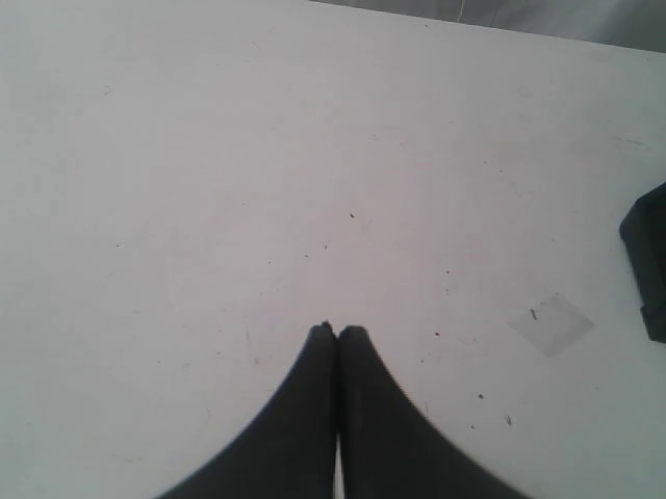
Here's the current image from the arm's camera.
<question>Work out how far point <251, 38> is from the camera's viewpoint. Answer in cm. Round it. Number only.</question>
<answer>56</answer>
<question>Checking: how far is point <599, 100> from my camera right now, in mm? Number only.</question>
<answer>535</answer>
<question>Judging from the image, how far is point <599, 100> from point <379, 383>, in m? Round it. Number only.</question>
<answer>0.54</answer>
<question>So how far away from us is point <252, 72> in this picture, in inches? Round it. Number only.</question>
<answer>20</answer>
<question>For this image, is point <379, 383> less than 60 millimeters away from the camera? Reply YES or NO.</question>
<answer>NO</answer>
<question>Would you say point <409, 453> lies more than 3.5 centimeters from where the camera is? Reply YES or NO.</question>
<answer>YES</answer>
